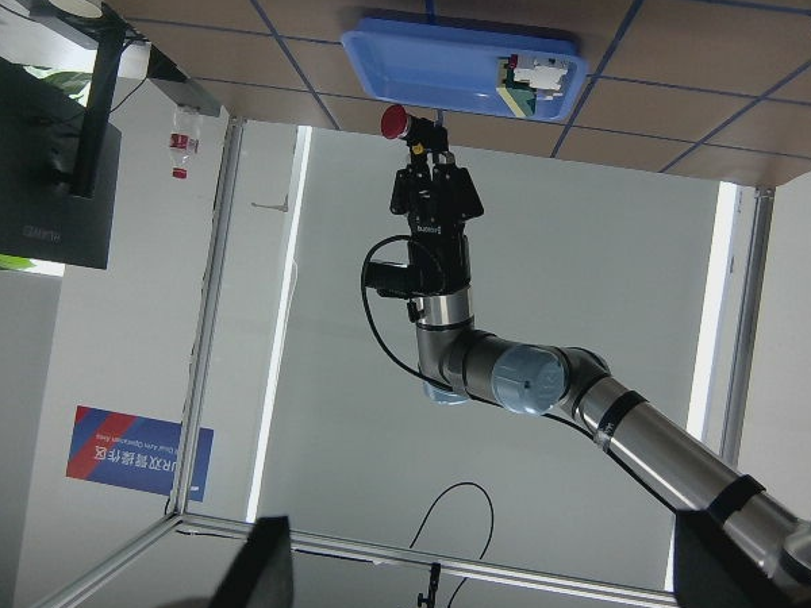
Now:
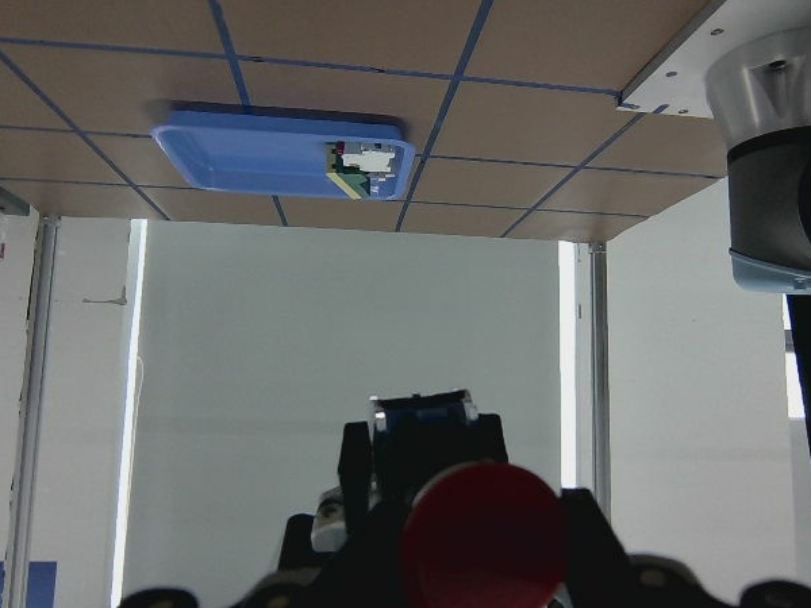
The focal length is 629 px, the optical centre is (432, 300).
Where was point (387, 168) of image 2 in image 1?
[556, 85]
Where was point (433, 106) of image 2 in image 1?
[613, 21]
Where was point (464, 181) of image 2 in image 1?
[631, 107]
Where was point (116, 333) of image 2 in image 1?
[277, 236]
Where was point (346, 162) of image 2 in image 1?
[517, 77]
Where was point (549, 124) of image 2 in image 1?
[735, 47]
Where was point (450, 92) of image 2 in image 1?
[634, 7]
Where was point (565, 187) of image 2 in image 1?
[741, 120]
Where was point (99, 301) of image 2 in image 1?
[264, 206]
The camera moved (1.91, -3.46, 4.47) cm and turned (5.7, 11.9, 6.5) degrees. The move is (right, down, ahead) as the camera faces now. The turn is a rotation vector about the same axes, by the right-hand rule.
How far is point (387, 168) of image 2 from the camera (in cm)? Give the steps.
In image 1: (556, 85)
Lens distortion: small
With the camera's turn undone = (556, 85) rotated by (-5.7, -11.9, -6.5) degrees = (402, 151)
Disparity in y = 151 − 168 = -17 px
Pixels from centre = 151 − 300 = -149 px
Depth = (focal length × move down − pixels from centre × move ahead) / disparity = (629 × (-3.46) − (-149) × 4.47) / (-17) = (-2176.34 − (-666.03)) / (-17) = -1510.31 / (-17) = 88.8 cm
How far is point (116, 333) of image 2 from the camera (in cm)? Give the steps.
In image 1: (277, 236)
Lens distortion: small
With the camera's turn undone = (277, 236) rotated by (-5.7, -11.9, -6.5) degrees = (127, 323)
Disparity in x = 127 − 116 = 11 px
Pixels from centre = 127 − 432 = -305 px
Depth = (focal length × move right − pixels from centre × move ahead) / disparity = (629 × 1.91 − (-305) × 4.47) / 11 = (1201.39 − (-1363.35)) / 11 = 2564.74 / 11 = 233.2 cm
